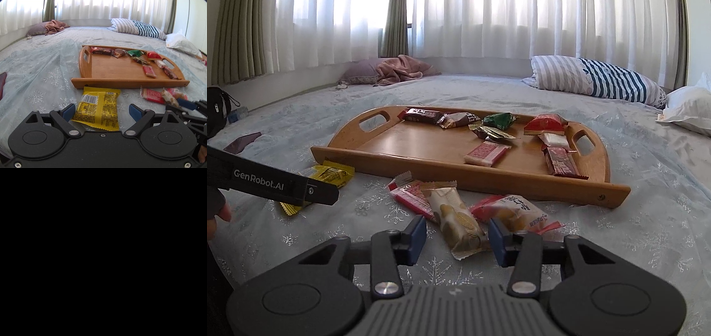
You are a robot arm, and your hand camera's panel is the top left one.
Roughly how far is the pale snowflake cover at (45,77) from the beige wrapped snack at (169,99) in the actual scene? 30.6 cm
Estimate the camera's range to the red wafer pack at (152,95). 19.6 cm
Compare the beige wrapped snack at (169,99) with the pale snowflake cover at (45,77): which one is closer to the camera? The beige wrapped snack
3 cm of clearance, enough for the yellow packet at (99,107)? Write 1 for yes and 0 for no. 0
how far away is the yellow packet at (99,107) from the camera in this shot 15.6 cm
